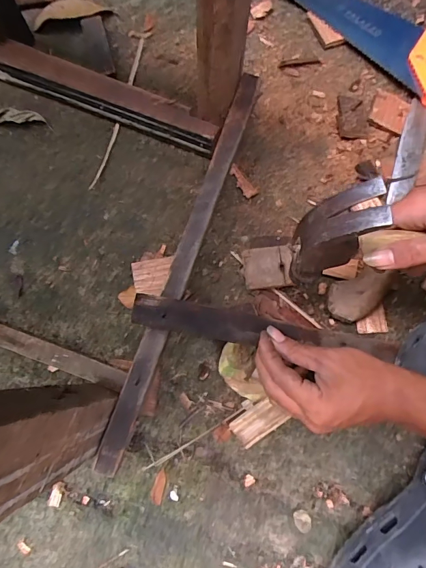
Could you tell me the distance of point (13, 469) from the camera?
8.26 inches

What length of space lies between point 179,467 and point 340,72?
1.833 ft

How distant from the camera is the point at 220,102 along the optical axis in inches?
18.10

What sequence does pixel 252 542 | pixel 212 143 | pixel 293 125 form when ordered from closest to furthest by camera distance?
pixel 252 542 < pixel 212 143 < pixel 293 125

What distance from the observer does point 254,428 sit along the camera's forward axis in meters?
0.446

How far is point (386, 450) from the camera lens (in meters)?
0.456

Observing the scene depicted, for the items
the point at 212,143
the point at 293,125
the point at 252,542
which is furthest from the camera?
the point at 293,125

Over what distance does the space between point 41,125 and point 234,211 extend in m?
0.286

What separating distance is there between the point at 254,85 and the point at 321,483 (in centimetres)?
45.8

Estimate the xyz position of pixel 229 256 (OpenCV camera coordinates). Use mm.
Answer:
(21, -34, 506)

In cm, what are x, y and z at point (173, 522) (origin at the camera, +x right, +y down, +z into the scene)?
(-4.3, 25.4, 43.3)

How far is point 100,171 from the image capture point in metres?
0.531

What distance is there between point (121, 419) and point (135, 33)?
1.726 feet

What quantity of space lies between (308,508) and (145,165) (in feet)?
1.491

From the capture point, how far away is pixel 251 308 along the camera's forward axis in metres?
0.477

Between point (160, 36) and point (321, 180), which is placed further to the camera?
point (160, 36)

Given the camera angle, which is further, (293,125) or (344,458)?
(293,125)

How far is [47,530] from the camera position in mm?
434

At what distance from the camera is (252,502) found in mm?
437

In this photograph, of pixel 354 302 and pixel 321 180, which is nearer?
pixel 354 302

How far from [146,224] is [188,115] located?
5.71 inches

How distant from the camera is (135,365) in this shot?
0.396 m

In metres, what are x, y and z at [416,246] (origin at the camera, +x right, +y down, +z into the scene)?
(0.154, -0.028, 0.309)
